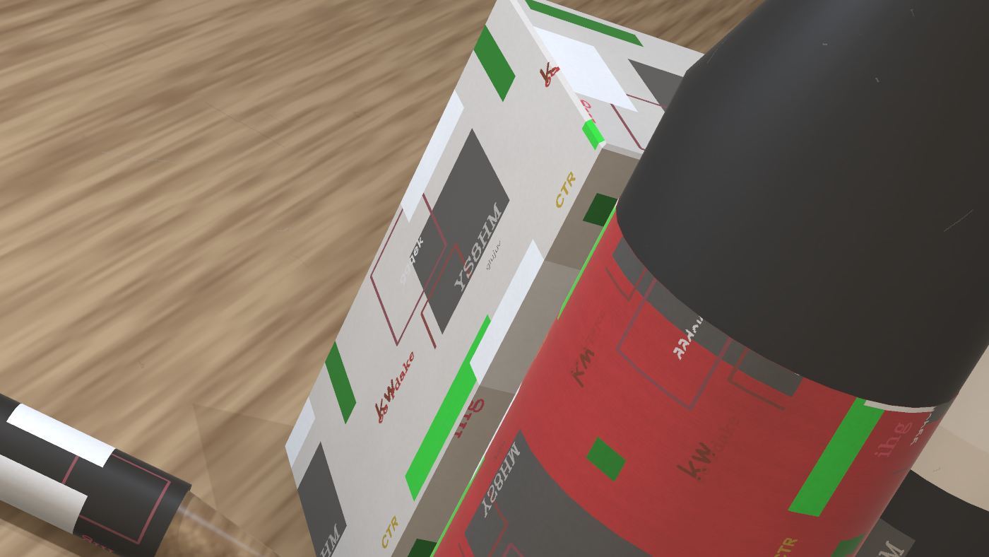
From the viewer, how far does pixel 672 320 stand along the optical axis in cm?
29.3

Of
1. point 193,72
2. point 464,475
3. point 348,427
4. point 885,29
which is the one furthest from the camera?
point 193,72

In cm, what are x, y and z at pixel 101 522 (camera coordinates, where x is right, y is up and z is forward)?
(-7.2, -4.5, 37.0)

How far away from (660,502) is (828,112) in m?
0.063

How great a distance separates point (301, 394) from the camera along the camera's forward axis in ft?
1.504

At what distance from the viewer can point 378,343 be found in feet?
1.321

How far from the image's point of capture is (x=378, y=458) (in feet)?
1.278

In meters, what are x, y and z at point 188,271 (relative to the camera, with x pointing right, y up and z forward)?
(-0.073, 0.002, 0.485)

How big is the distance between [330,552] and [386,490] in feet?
0.081

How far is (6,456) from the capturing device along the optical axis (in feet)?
1.208

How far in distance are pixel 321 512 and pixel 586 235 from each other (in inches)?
3.81

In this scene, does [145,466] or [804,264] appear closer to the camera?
[804,264]

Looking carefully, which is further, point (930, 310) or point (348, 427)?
point (348, 427)

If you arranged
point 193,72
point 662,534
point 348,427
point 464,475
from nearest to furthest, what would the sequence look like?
point 662,534, point 464,475, point 348,427, point 193,72

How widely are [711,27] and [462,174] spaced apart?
0.506 meters

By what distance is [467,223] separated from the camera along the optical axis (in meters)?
0.379

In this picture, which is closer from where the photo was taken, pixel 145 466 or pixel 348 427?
pixel 145 466

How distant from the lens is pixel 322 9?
68.1cm

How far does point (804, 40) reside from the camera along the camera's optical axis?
11.19 inches

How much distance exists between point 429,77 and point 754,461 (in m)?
0.392

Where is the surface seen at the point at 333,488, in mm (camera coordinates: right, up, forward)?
(-32, -42, 406)

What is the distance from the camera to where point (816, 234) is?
0.280m

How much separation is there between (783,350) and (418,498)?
0.103 metres
